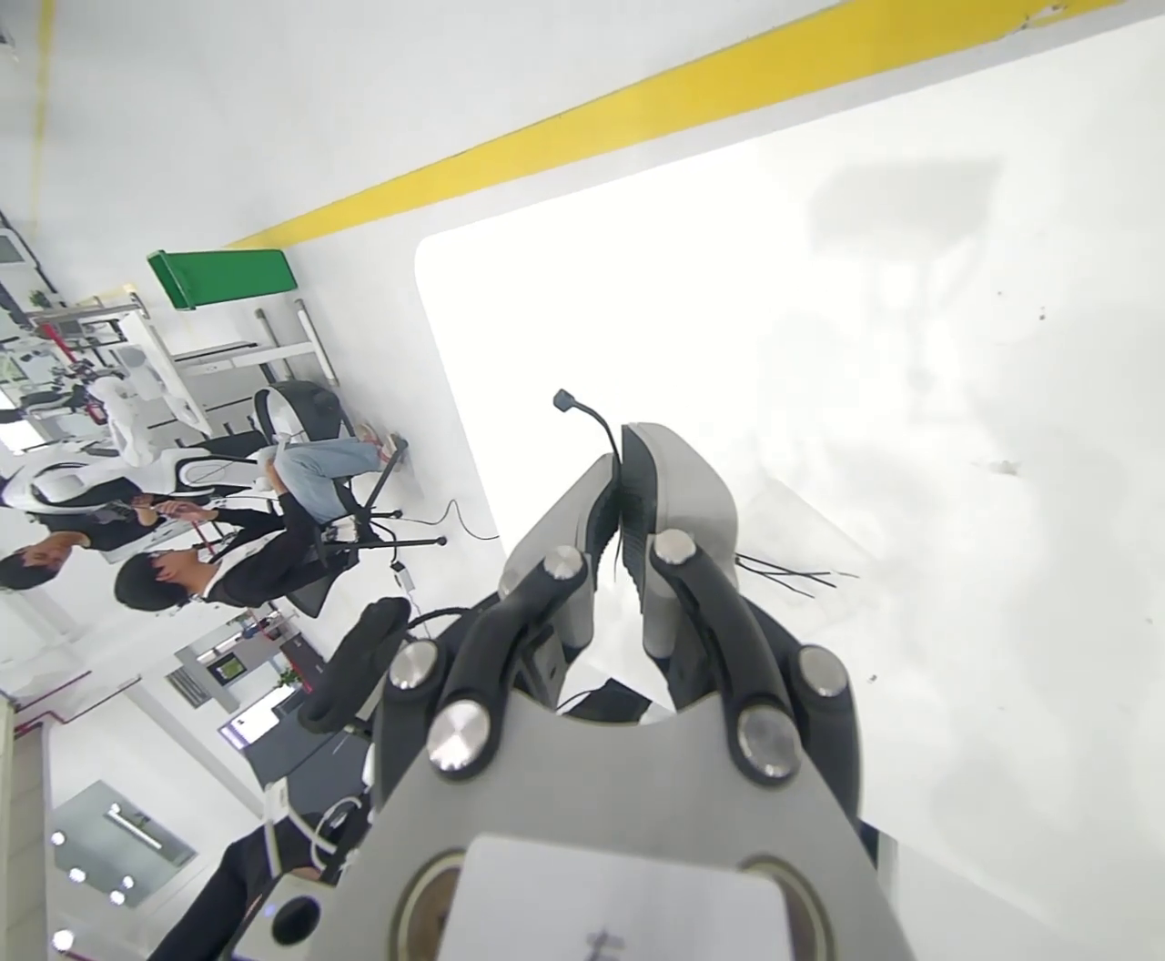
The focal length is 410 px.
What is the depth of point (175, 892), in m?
4.157
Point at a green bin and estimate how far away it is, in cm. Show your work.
Position in the image: (196, 278)
Edge pixels: (221, 250), (222, 301)
Size in pixels = sqrt((222 - 221)**2 + (301 - 250)**2) = 51 px
Actual size ~ 22.9 cm
Depth = focal length * actual size / size in pixels = 410 * 22.9 / 51 = 184.1 cm
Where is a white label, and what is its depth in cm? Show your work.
Position in the image: (528, 902)
Edge pixels: (455, 898), (782, 898)
Size in pixels = 782 - 455 = 327 px
Actual size ~ 3.5 cm
Depth = focal length * actual size / size in pixels = 410 * 3.5 / 327 = 4.4 cm
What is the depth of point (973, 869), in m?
0.337
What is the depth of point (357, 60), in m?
1.256
